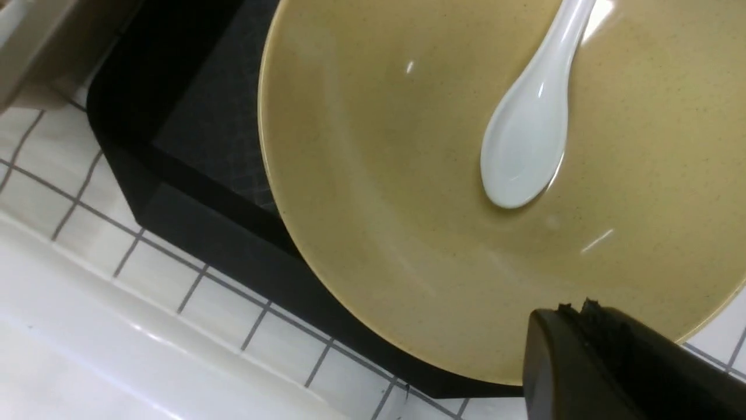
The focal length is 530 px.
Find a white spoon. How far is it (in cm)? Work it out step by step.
Position in the image: (524, 145)
Endpoints: (511, 208), (547, 31)
Span in the image = √((547 - 511)² + (208 - 31)²) = 181 px
Actual span ≈ 9.0 cm
Distance from the camera = focal length · actual span / span in the image = 530 · 9.0 / 181 = 26.4 cm
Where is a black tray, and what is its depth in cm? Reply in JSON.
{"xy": [193, 116], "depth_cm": 29.4}
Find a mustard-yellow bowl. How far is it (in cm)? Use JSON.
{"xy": [408, 175], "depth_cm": 26.8}
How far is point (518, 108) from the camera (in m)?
0.271
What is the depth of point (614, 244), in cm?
24.8
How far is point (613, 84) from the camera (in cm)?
25.8
